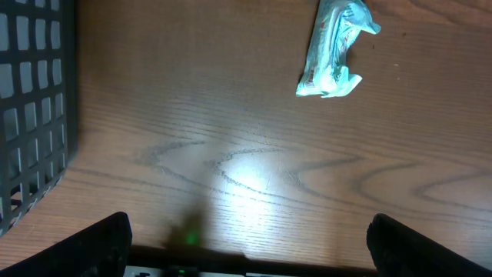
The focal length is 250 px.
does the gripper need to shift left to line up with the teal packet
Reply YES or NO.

NO

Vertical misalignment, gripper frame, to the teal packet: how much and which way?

7.1cm up.

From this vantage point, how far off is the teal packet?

Estimated at 24.6cm.

